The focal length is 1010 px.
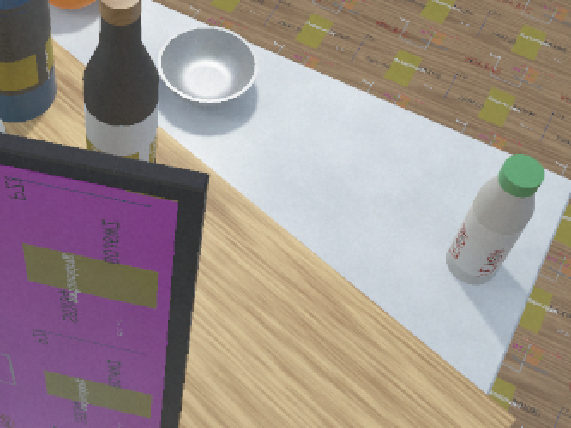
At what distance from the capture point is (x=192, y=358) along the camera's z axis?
0.81m

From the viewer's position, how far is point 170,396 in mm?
485

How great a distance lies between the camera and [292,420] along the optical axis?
31.16 inches

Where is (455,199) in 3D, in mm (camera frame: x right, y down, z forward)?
(147, -13, 924)

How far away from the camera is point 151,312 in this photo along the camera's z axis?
1.354ft

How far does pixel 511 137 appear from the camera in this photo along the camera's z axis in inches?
69.67

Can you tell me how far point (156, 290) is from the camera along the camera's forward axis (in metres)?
0.40

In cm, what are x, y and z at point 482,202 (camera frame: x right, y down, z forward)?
(14.8, -0.9, 80.3)

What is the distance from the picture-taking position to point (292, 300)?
2.778 ft

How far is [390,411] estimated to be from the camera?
31.77 inches

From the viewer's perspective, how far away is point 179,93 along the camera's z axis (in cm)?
91.1
